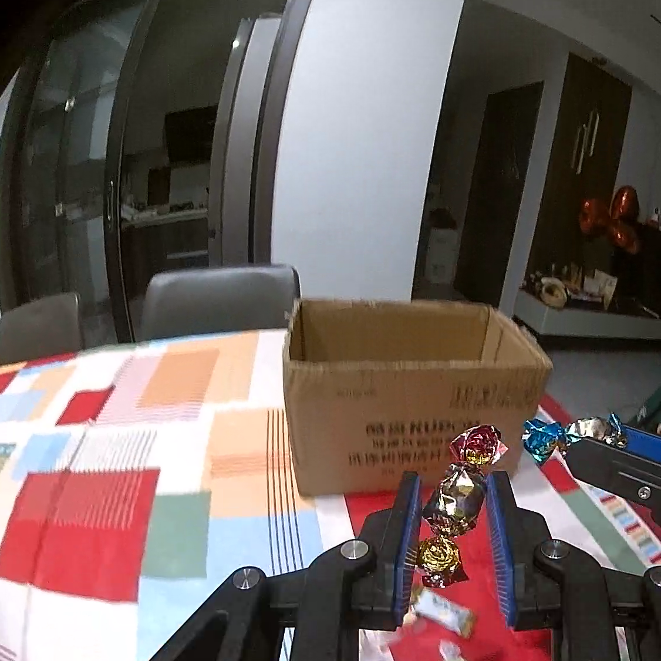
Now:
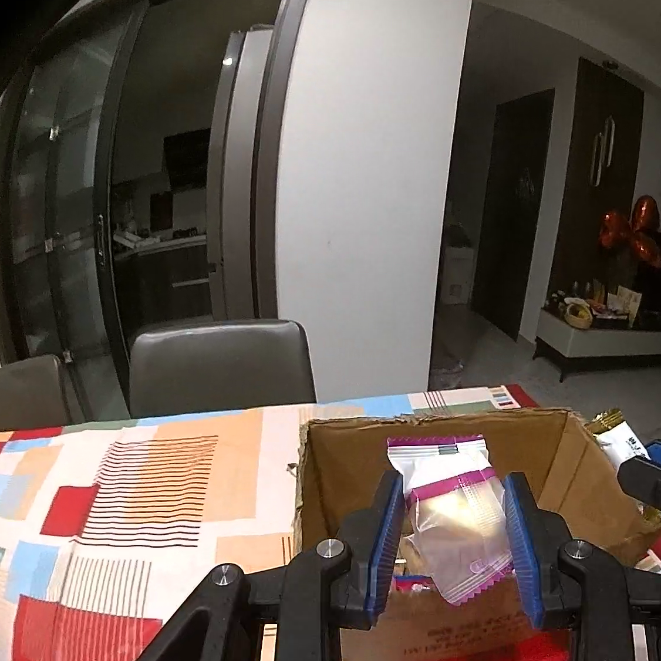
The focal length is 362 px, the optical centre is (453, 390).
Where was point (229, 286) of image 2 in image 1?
[226, 253]
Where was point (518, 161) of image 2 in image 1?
[504, 149]
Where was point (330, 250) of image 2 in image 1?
[321, 220]
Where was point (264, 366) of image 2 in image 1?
[261, 301]
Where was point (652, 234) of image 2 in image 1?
[631, 223]
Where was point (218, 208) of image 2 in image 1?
[219, 179]
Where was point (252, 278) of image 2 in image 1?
[248, 243]
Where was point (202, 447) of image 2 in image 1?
[206, 357]
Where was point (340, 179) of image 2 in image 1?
[334, 157]
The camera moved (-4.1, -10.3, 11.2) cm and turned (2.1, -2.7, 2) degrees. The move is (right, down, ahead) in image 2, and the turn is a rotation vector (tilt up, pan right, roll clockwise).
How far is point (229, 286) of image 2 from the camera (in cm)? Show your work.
In image 1: (226, 253)
Lens distortion: too large to triangulate
Depth by eye ≈ 121.7 cm
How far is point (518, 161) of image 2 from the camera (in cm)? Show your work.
In image 1: (504, 149)
Lens distortion: too large to triangulate
Depth by eye ≈ 255.2 cm
